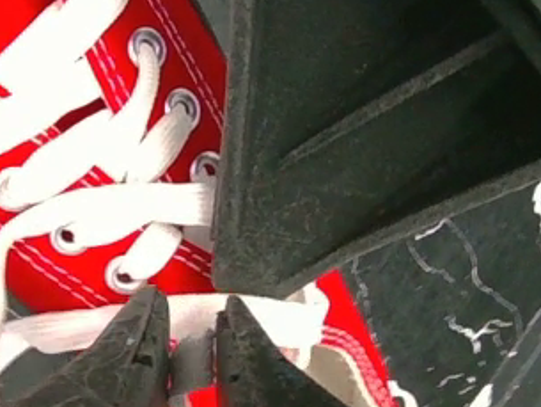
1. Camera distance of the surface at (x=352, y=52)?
13.0 cm
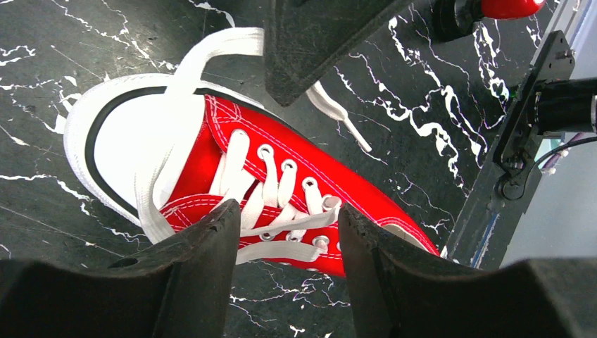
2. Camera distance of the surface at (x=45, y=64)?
15.2 cm
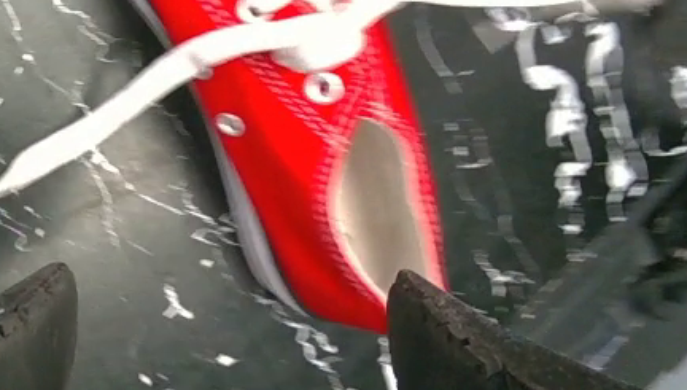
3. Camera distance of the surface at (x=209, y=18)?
20.4 cm
